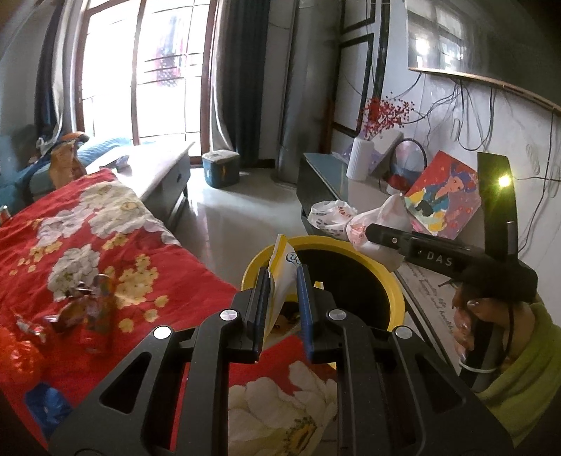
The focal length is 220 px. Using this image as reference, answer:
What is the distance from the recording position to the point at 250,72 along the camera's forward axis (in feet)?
4.857

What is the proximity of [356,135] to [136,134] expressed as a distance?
7.035 feet

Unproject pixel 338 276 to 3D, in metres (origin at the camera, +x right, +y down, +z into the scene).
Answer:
(0.122, 0.111, 0.436)

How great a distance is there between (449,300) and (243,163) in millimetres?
1907

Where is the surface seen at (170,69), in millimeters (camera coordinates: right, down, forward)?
(-1112, -1567, 1570)

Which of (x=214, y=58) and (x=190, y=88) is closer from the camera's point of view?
(x=214, y=58)

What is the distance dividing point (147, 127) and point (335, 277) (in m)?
2.395

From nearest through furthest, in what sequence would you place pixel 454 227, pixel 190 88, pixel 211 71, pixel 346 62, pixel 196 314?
1. pixel 196 314
2. pixel 454 227
3. pixel 346 62
4. pixel 211 71
5. pixel 190 88

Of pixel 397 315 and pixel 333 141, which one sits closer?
pixel 397 315

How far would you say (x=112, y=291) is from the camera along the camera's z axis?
0.606 ft

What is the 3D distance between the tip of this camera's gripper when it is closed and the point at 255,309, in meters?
0.053

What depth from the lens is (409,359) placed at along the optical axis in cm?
4.8

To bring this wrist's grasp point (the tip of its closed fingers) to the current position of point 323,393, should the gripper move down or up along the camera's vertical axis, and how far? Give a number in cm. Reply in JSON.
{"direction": "down", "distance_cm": 12.4}

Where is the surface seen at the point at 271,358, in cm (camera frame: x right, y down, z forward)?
(-0.8, 12.3, 16.9)

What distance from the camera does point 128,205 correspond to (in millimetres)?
338

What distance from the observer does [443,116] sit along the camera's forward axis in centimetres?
61.8

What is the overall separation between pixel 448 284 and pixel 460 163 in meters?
0.471

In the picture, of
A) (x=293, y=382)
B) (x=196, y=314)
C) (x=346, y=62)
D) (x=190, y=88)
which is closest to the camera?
(x=293, y=382)

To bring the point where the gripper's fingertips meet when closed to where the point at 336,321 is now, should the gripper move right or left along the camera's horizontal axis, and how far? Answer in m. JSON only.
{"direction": "right", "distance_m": 0.021}

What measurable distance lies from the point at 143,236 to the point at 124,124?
2.356 meters

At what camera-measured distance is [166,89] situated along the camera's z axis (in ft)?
5.520

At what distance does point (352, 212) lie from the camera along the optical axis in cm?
27.1

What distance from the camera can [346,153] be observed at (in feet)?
4.001

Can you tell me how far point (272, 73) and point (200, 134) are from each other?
961 mm

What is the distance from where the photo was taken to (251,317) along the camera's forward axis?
0.242 feet

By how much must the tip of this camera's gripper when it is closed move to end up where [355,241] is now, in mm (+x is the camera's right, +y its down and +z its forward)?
(83, -15, 96)

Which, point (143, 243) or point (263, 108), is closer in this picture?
point (143, 243)
